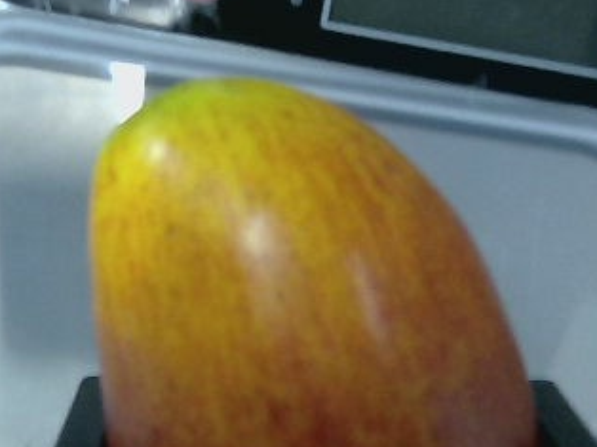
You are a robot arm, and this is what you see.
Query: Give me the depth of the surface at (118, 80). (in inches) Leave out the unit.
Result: 6.2
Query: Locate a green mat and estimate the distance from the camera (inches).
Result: no green mat visible
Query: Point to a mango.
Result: (301, 345)
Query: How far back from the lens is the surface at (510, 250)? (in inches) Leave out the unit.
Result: 6.8
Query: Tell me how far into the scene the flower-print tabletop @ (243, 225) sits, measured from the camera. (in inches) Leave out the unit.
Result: flower-print tabletop not found
